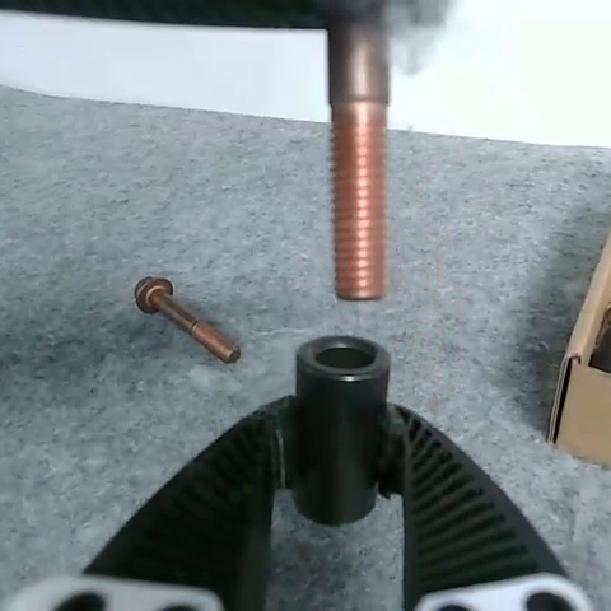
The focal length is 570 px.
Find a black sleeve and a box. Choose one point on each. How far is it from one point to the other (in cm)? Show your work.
Black sleeve: pixel (340, 439), depth ≈ 11.3 cm
Box: pixel (610, 413), depth ≈ 19.3 cm
Difference across the image ≈ 8.7 cm
Depth difference = 19.3 − 11.3 = 8.0 cm
Distance = √(difference across the image² + depth difference²) = √(8.7² + 8.0²) = 11.8 cm
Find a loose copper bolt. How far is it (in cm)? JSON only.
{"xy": [186, 320], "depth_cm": 27.9}
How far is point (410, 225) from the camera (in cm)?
34.7
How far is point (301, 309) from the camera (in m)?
0.291
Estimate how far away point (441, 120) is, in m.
0.448
